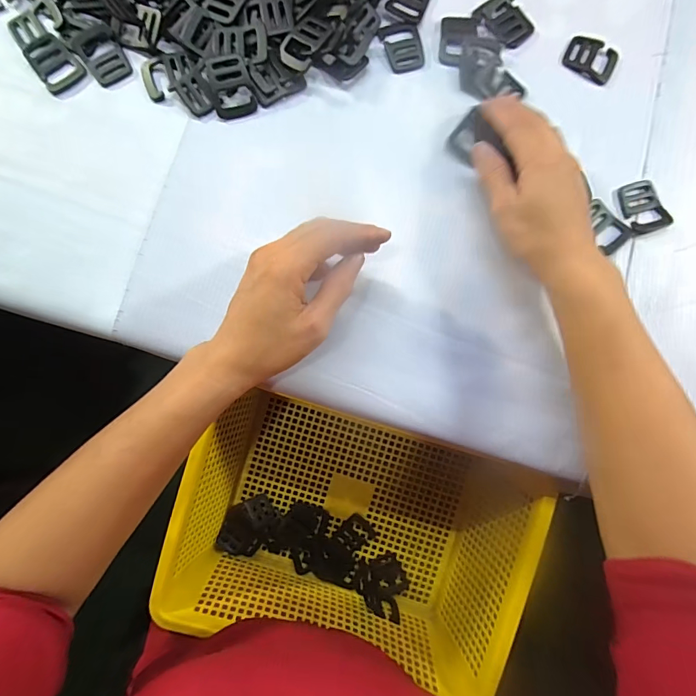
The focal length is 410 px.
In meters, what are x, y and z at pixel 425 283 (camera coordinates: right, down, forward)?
(0.060, -0.051, 0.326)

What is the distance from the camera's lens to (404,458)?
0.453m

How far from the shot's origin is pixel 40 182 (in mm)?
309

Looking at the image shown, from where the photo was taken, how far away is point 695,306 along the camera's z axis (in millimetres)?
349

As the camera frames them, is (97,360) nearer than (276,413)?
No

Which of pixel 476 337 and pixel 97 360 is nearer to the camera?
pixel 476 337

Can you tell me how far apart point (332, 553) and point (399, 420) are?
0.755ft

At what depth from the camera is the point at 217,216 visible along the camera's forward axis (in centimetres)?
31.4

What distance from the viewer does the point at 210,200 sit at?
0.315 m

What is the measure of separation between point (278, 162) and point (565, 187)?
20.9 centimetres

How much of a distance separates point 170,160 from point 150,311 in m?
0.122

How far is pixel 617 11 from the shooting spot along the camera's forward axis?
36.1 cm

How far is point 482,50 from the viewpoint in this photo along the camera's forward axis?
0.344 meters

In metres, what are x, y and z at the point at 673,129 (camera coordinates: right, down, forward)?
(0.271, -0.183, 0.356)

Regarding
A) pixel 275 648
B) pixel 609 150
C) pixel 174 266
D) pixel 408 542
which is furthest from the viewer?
pixel 408 542

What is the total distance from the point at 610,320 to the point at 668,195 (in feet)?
0.543

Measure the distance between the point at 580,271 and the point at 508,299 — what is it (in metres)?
0.059

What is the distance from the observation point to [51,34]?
1.007 ft

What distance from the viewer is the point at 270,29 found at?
0.316 meters

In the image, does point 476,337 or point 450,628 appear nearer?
point 476,337

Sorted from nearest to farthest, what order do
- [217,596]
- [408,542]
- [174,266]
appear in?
[174,266]
[217,596]
[408,542]

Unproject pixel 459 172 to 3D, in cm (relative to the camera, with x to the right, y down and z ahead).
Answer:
(8.7, -13.9, 32.7)

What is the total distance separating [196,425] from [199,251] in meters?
0.138
